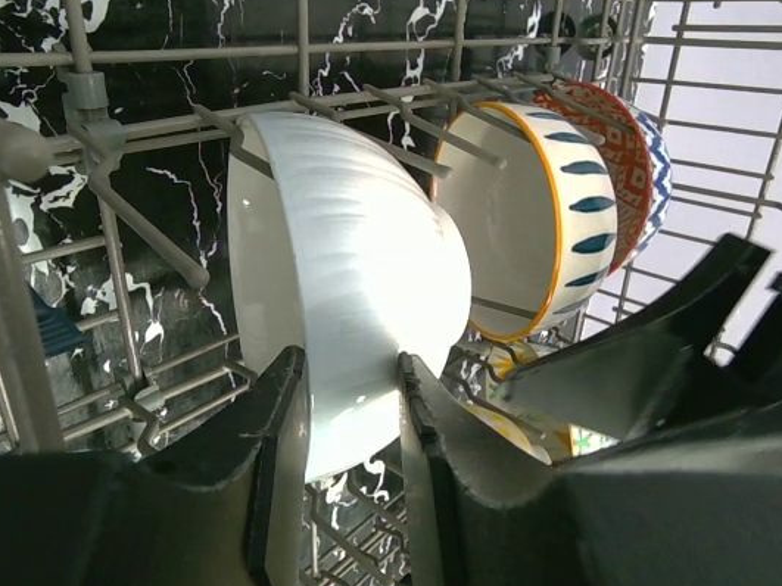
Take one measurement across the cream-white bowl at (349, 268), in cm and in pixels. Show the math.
Real size ≈ 9.7 cm
Edge pixels: (328, 120), (375, 451)
Apparent size = √((375 - 328)² + (451 - 120)²) = 334 px
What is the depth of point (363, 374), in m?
0.15
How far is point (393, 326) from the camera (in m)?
0.15
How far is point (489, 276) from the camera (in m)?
0.27
